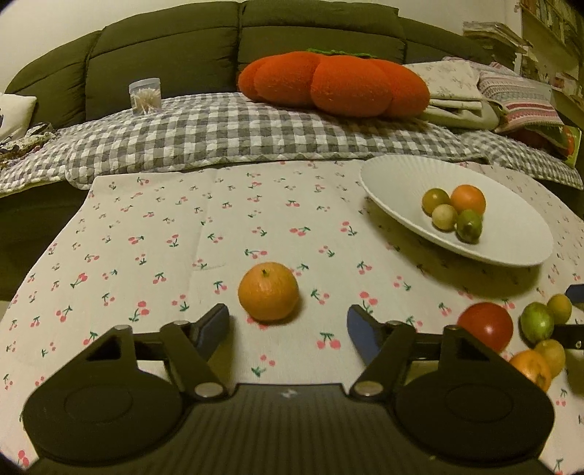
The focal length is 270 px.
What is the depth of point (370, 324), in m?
0.108
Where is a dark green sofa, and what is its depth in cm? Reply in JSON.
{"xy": [164, 54], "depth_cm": 66.2}
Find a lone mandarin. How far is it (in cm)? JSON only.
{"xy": [268, 291], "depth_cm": 14.8}
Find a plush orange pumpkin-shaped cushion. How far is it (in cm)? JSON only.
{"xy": [335, 82], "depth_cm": 33.5}
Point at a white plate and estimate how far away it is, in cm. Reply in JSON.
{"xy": [519, 234], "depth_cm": 20.0}
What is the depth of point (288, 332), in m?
0.153
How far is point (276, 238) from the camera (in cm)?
22.8
